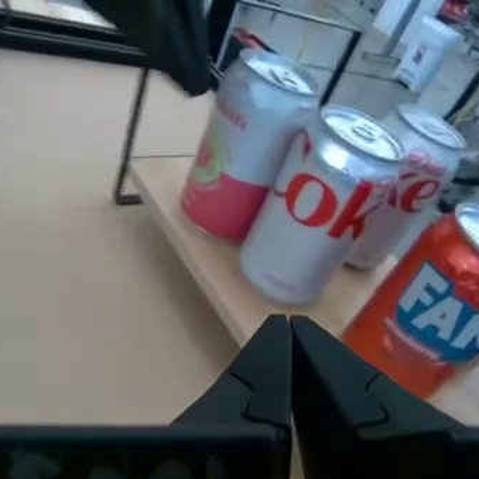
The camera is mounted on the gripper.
(1) If this photo were flipped top-to-bottom, would the white can at (339,170) be to the left or right of the pink can at (266,99)?
Options: right | left
Solution: right
(2) Would denying that the pink can at (266,99) is to the left of the white can at (339,170) be a mistake?
Options: yes | no
Solution: yes
